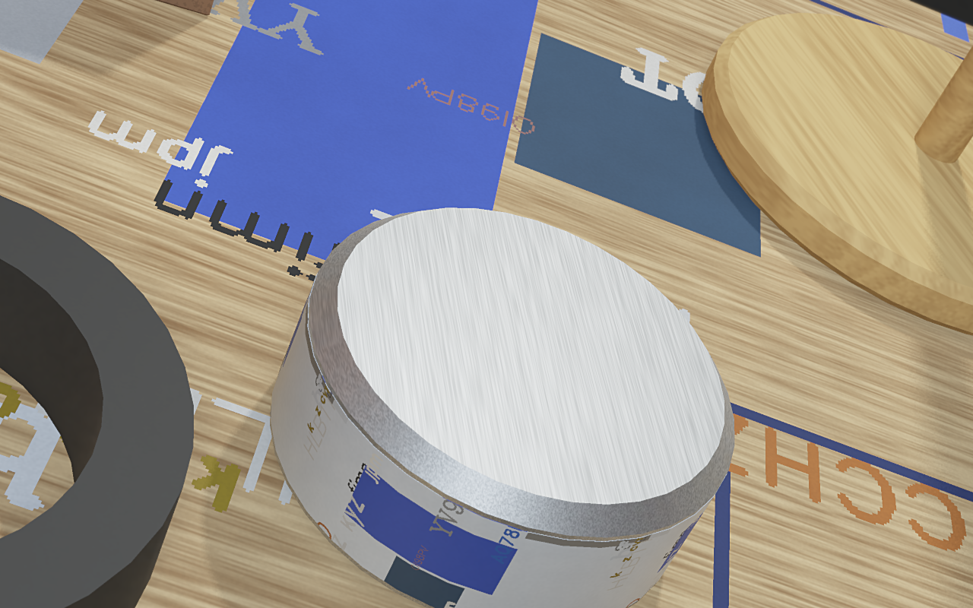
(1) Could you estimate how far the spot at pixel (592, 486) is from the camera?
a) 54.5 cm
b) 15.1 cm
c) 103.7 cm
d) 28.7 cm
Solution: d
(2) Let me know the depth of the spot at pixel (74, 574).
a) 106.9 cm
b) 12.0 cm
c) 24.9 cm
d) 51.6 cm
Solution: c
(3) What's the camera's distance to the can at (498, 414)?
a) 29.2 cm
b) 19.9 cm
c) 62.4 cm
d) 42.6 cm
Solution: a
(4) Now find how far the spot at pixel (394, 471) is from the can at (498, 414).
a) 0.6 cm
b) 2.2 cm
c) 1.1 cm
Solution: b
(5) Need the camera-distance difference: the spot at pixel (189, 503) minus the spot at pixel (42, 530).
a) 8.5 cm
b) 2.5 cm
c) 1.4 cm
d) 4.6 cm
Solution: d
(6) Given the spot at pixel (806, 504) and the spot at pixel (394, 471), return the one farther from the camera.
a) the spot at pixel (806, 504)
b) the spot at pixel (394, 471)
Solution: a
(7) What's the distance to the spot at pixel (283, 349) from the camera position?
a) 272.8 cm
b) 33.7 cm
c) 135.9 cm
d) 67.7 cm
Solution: b
